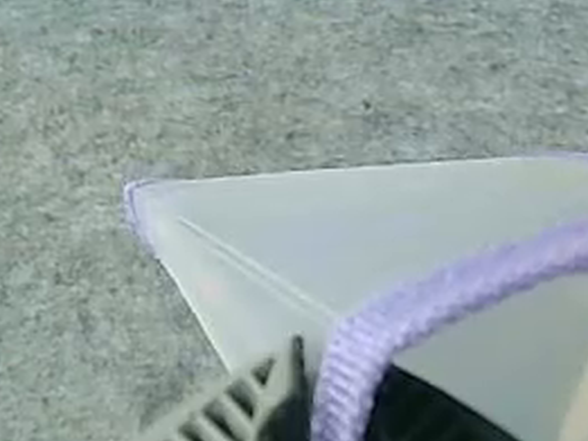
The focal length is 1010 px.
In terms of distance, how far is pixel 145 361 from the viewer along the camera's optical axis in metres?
0.30

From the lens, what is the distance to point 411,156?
13.51 inches

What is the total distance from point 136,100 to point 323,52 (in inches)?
2.71

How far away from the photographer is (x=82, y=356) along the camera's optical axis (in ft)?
0.99

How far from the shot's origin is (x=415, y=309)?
0.12 m

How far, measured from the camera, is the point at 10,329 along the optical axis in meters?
0.31

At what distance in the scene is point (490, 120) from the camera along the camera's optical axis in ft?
1.15

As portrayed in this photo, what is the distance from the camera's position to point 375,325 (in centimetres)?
12.0

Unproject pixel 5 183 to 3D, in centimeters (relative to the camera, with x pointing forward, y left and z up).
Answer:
(33.9, 9.3, 1.2)

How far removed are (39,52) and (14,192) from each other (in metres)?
0.06

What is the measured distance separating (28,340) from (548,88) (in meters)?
0.19

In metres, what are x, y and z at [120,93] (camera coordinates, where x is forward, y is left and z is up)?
(0.362, 0.060, 0.044)

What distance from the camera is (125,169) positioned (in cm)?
34.2

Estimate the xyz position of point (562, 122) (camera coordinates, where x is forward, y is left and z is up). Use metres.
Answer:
(0.349, -0.094, 0.034)

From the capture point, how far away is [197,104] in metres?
0.36

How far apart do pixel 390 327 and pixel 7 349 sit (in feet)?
0.68
